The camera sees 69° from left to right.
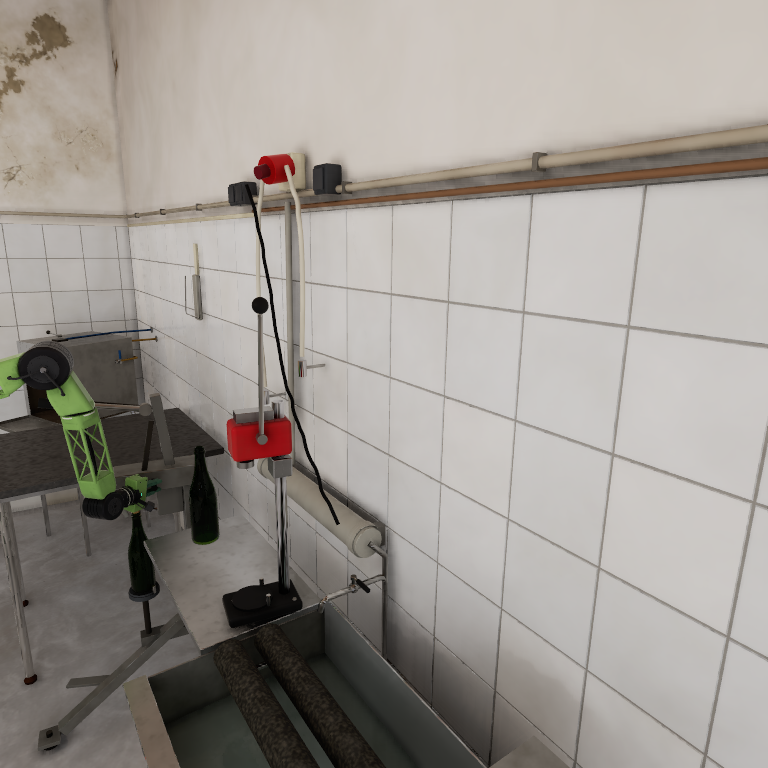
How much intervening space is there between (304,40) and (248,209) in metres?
0.630

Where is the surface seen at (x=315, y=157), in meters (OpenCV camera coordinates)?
(-0.193, -0.638, 1.557)

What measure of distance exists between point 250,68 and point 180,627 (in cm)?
206.2

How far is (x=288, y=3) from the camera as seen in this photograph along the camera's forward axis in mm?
1569

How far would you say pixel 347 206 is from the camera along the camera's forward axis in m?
1.454

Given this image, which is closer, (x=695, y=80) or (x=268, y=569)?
(x=695, y=80)

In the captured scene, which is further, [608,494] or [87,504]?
[87,504]

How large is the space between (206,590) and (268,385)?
2.529 feet

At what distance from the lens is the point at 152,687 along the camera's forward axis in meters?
1.251

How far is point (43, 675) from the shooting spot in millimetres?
2328

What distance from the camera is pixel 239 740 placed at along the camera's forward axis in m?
1.250

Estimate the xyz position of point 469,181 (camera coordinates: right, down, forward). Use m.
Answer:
(0.167, -0.396, 1.082)

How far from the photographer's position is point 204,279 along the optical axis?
2.509 m

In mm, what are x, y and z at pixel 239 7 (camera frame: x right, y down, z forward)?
(-480, -1251, 1837)

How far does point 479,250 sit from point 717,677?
798 mm

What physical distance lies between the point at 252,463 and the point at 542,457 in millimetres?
695

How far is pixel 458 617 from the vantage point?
1.288m

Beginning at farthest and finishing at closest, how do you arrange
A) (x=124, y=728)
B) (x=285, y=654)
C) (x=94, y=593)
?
(x=94, y=593) > (x=124, y=728) > (x=285, y=654)

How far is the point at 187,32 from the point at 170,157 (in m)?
0.593

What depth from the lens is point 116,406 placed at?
75.15 inches

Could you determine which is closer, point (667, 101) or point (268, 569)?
point (667, 101)

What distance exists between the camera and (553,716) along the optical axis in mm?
1080

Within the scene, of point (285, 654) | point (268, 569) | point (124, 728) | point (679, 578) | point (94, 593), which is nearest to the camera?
point (679, 578)
